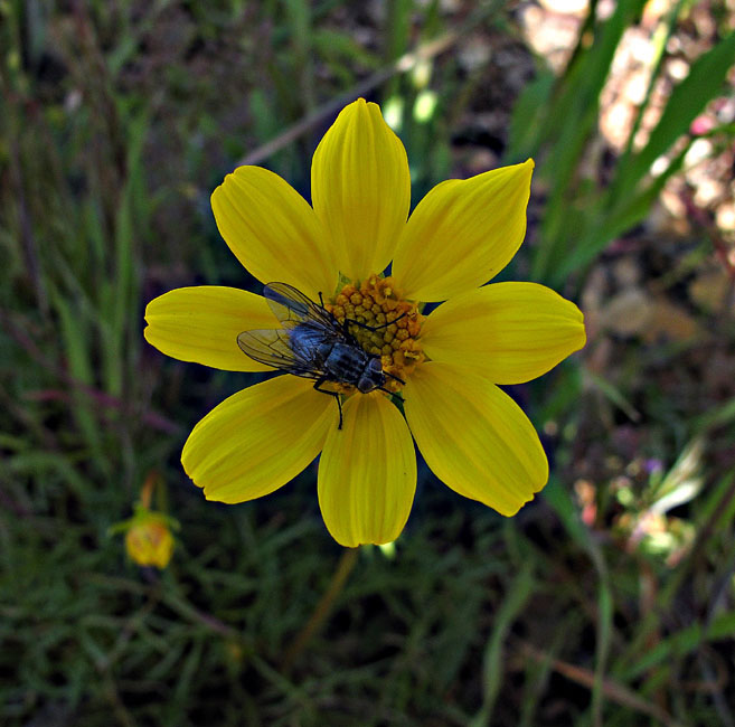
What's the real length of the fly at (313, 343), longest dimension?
1.3 cm
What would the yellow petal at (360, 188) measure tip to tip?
1.4 cm
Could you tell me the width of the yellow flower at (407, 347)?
3.4 cm
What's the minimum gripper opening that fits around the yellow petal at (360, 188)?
0.8 cm
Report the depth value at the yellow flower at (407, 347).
8.8 cm
